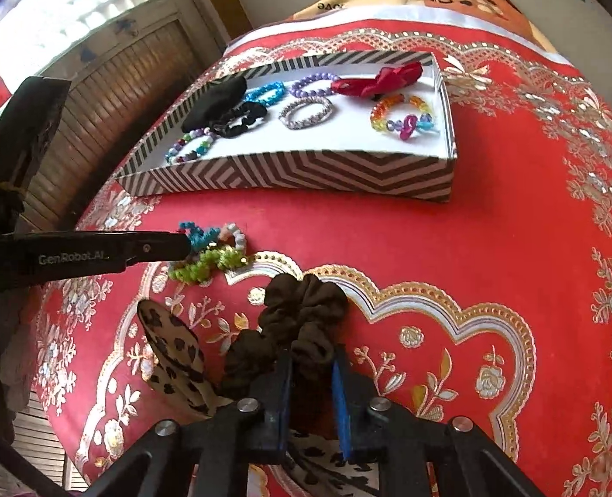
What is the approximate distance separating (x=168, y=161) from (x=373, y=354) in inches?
11.84

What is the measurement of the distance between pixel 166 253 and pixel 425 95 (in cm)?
27.9

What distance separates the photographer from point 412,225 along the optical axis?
0.498 ft

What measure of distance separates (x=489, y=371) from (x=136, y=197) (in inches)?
14.38

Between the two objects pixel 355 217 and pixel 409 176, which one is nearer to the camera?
pixel 409 176

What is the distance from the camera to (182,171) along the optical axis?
0.667 feet

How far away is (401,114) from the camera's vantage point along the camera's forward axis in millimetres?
216

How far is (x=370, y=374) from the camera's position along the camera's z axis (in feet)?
0.37

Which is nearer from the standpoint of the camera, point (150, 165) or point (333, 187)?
point (333, 187)

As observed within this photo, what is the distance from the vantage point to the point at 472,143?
0.589 ft

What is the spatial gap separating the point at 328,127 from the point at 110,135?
0.53 meters

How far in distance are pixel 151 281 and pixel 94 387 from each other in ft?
0.36

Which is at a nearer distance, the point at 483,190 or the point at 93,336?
the point at 483,190

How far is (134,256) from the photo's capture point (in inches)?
5.27

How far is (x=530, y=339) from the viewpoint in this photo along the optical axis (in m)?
0.10

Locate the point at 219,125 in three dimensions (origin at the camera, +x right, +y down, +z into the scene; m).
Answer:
(-0.095, -0.140, 0.269)

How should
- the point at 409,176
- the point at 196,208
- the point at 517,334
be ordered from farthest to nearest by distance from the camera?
the point at 196,208 → the point at 409,176 → the point at 517,334

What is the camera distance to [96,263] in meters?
0.10

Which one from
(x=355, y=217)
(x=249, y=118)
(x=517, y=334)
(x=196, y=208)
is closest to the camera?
(x=517, y=334)

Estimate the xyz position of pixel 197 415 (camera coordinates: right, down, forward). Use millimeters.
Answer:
(-57, 84, 111)

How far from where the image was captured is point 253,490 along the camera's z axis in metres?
0.09

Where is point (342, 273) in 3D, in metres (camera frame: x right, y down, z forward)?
(0.020, 0.014, 0.147)

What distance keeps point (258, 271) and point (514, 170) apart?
0.20 meters
